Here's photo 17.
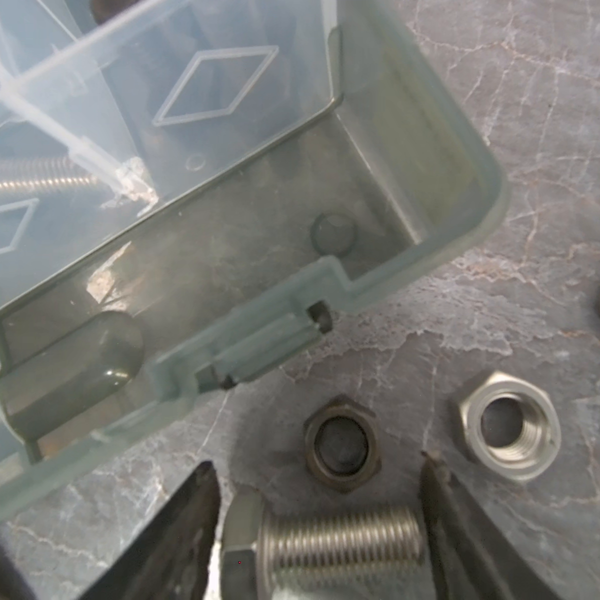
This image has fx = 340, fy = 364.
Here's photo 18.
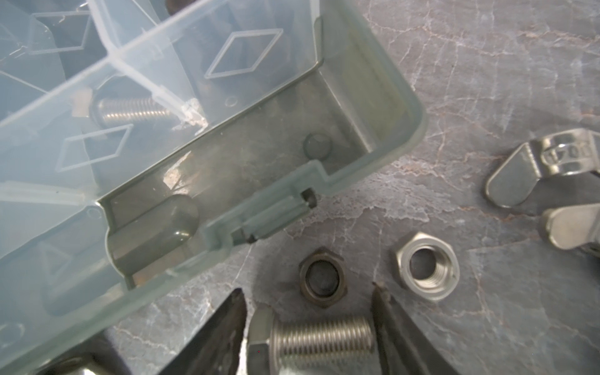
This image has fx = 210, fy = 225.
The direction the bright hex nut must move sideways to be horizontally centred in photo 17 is left.
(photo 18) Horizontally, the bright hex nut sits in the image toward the right.
